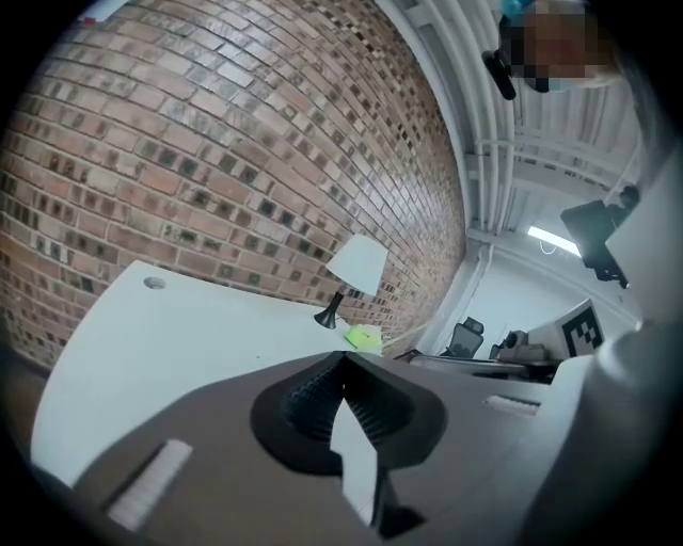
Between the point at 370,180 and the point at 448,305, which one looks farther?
the point at 448,305

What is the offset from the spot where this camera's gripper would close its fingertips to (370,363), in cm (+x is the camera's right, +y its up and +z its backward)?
(1.2, -0.3, 2.0)

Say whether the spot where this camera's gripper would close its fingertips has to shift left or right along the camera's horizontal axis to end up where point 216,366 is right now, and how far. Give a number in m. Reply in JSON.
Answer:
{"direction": "left", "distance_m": 0.214}

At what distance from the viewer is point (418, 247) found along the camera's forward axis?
1222 mm

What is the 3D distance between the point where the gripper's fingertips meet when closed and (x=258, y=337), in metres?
0.319

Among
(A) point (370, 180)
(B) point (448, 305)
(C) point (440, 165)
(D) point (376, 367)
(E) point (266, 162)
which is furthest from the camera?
(B) point (448, 305)

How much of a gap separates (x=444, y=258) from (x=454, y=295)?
1.450m

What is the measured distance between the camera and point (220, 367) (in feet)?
0.693

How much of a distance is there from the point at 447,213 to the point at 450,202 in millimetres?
127

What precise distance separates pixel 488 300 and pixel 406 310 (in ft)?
6.782

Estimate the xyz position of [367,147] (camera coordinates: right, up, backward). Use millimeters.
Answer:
(122, 527, -585)

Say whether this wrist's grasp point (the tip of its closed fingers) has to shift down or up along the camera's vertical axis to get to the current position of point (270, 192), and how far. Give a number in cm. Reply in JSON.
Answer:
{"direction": "up", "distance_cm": 29.7}

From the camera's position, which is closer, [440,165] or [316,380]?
[316,380]

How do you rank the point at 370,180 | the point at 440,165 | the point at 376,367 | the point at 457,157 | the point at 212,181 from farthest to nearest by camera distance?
the point at 457,157 > the point at 440,165 > the point at 370,180 > the point at 212,181 > the point at 376,367

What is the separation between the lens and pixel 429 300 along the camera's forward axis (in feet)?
6.848

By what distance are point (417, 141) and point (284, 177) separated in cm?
85.5

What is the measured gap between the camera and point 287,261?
0.579 m

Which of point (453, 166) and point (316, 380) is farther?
point (453, 166)

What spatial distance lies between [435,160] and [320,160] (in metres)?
0.991

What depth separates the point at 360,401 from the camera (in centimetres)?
8.2

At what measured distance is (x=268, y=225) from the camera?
48.6 cm

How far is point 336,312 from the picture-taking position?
869 mm

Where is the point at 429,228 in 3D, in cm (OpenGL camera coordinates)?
(76.2, 35.5, -123.1)

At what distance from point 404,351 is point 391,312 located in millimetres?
1671

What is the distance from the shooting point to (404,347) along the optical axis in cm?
235.2

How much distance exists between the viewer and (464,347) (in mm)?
1796

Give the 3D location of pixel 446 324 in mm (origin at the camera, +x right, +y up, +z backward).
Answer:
(1964, -989, -2548)
